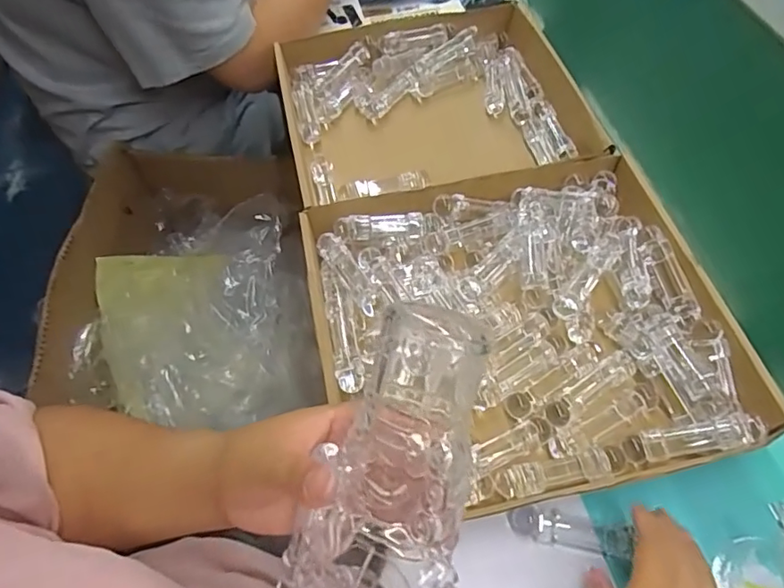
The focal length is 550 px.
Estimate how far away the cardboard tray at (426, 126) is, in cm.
62.2
